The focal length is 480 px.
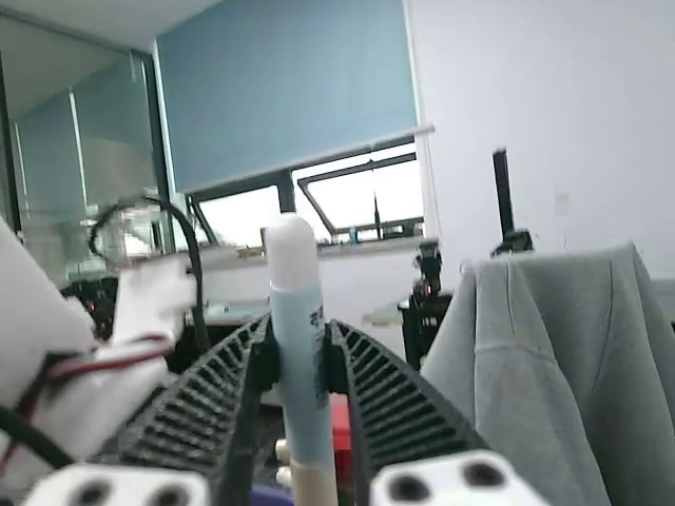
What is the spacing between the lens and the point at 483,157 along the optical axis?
193.9cm

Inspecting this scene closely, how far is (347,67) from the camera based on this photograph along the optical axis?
220.8 cm

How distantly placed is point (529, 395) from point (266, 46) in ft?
7.790

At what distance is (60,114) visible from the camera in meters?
2.684

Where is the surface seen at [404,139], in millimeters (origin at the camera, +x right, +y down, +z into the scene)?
(317, -475, 2091)

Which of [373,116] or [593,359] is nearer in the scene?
[593,359]

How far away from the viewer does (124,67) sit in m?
2.847

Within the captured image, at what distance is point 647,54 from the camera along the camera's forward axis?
1.620 m

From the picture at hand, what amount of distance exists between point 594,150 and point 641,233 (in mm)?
335

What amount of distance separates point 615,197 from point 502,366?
1.549 m

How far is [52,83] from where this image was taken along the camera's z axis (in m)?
2.673

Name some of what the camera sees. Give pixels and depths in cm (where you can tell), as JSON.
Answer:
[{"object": "white-capped stick", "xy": [292, 316], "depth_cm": 11.9}, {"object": "windows", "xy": [349, 199]}]

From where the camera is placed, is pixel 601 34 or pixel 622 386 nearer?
pixel 622 386

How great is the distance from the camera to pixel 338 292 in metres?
2.323

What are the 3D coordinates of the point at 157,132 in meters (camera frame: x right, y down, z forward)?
(-1.043, -0.693, 2.868)

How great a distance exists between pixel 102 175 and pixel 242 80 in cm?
97.9

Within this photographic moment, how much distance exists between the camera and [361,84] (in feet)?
7.151
